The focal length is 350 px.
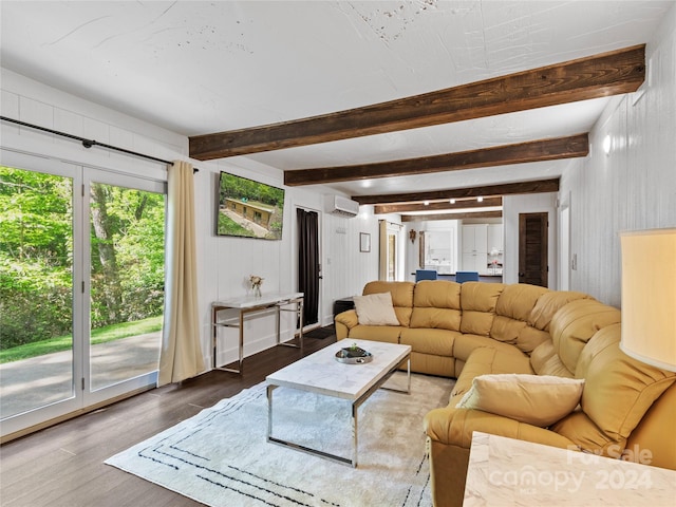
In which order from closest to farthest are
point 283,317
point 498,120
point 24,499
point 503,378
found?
point 503,378
point 24,499
point 498,120
point 283,317

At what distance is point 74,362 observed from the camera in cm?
276

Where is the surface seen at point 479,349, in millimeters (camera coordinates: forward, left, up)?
(3145, -1254, -850)

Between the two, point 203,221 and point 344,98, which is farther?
point 203,221

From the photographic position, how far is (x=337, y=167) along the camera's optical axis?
4844 mm

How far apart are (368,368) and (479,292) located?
187cm

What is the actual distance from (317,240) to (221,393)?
3194 millimetres

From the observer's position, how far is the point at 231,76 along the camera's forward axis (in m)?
2.33

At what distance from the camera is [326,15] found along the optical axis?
1.71m

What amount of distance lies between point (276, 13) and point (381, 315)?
3.10 metres

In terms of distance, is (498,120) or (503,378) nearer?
(503,378)

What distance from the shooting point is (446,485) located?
5.04 ft

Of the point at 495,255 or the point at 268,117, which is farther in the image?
the point at 495,255

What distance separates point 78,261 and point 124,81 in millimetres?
1398

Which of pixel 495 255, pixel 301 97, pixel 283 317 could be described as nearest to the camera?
pixel 301 97

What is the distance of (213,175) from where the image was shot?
13.1 feet

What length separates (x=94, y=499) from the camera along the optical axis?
6.01 feet

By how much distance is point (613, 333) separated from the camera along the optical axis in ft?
5.68

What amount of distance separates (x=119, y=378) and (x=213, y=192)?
80.9 inches

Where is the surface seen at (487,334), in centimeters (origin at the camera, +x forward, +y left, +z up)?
(358, -151, -82)

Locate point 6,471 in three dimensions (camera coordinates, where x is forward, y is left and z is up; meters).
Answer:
(2.05, 1.92, -1.26)

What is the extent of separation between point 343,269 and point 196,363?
12.0ft

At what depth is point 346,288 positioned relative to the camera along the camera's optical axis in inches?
274
